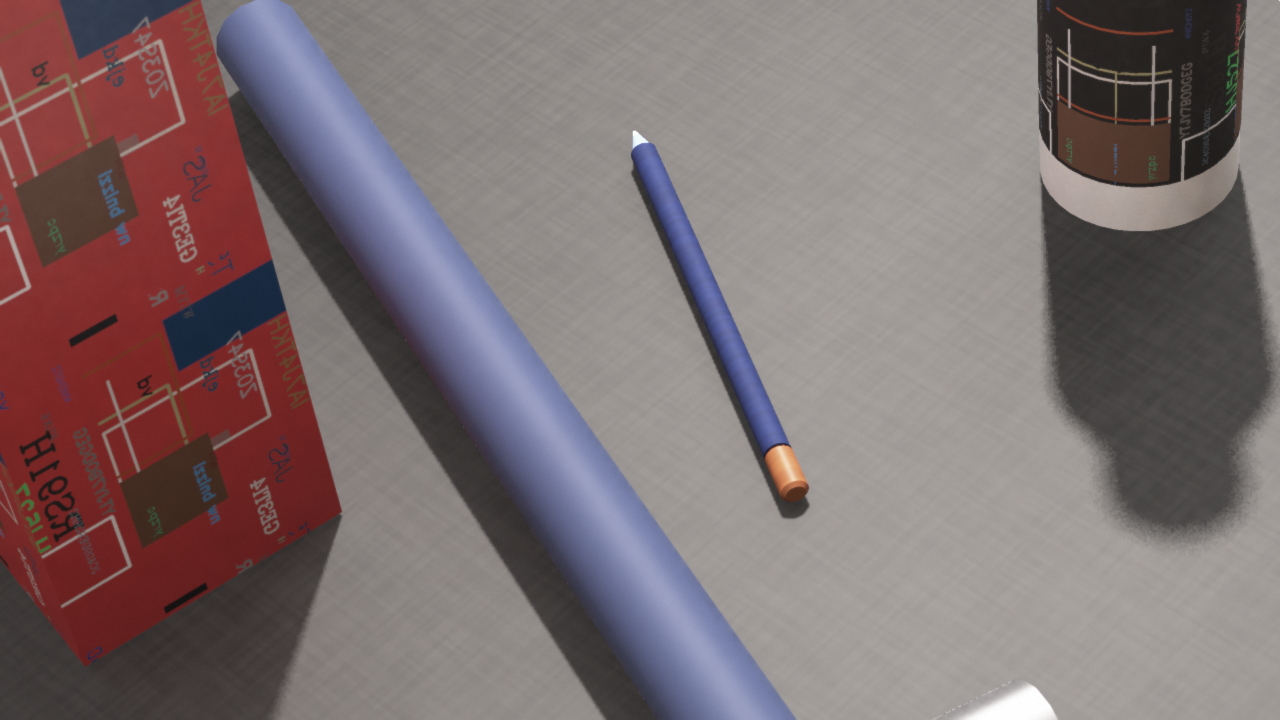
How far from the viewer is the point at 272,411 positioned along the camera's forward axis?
666 millimetres

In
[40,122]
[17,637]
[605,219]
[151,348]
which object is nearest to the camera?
[40,122]

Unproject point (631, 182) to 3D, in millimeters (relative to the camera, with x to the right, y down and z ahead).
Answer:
(-2, -46, 771)

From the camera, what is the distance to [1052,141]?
735mm

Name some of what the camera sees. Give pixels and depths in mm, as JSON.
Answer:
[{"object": "pen", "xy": [719, 323], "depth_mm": 721}]

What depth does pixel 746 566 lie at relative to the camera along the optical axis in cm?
67.6

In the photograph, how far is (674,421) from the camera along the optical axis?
71.0cm

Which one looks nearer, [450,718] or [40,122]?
[40,122]

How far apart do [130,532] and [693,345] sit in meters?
0.15

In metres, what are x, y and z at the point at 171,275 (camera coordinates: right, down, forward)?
(-0.099, -0.018, 0.625)

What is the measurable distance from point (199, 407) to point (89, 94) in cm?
9.3

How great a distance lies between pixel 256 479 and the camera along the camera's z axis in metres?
0.68

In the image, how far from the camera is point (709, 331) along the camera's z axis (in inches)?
28.47

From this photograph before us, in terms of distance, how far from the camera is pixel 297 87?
0.77 metres

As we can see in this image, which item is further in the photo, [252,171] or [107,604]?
[252,171]

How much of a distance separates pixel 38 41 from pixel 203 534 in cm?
14.7

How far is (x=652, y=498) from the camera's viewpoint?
69.3 centimetres

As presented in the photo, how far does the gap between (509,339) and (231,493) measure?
77 millimetres
